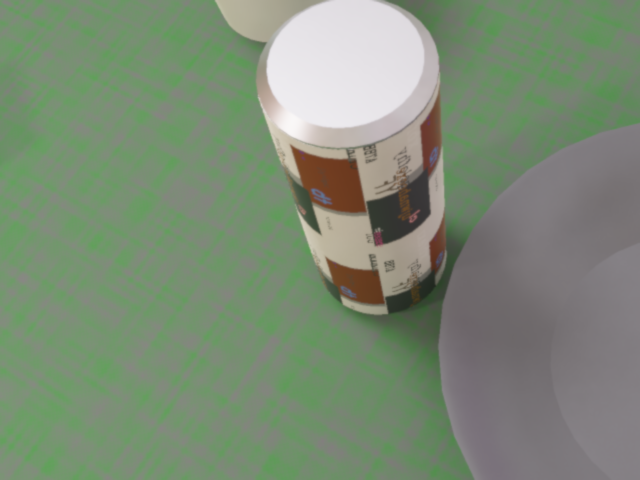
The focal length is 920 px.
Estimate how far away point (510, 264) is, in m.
0.355
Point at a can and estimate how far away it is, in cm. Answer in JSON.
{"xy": [361, 147], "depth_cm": 25.5}
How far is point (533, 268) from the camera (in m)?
0.358
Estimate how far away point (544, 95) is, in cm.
40.5
